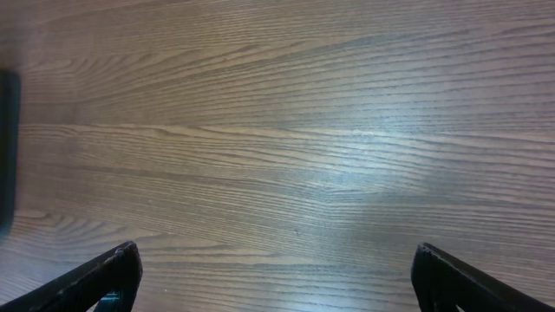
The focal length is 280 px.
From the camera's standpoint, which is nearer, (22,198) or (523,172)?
(523,172)

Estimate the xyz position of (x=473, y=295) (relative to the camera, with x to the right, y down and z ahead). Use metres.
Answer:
(0.047, 0.033, 0.066)

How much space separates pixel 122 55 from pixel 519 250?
0.611 m

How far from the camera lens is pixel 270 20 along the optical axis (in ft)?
1.306

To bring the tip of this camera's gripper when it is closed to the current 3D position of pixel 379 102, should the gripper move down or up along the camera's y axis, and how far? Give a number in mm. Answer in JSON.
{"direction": "up", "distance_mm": 98}

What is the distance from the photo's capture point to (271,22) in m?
0.397

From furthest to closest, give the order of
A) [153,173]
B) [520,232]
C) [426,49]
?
[153,173]
[426,49]
[520,232]

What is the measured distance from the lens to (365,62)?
35.1 cm

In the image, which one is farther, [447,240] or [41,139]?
[41,139]

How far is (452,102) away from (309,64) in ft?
0.580

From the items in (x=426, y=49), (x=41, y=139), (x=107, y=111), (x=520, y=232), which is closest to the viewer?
(x=520, y=232)

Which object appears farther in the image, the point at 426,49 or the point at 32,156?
the point at 32,156

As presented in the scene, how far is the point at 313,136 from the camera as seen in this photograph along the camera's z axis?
364mm

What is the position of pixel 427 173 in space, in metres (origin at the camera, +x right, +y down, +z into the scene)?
(0.173, 0.022, 0.318)

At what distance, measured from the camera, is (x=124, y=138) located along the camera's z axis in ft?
1.518

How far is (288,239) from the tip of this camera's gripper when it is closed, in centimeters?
27.8

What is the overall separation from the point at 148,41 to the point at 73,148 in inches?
9.26

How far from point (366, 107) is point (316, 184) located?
113 mm

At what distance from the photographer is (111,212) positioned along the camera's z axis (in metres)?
0.457

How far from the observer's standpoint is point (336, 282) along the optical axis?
0.339m

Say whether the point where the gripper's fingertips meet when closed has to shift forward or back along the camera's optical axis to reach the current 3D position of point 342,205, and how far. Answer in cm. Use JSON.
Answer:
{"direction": "forward", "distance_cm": 25.0}

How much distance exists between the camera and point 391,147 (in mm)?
333

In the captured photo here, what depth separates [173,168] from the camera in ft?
1.400

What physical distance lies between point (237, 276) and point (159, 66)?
345mm

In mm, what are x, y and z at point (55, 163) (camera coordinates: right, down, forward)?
(-401, 16, 509)

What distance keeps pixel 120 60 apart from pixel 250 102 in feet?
0.858

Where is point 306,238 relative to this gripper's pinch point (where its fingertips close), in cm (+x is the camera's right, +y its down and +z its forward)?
(4.0, 7.1, 26.0)
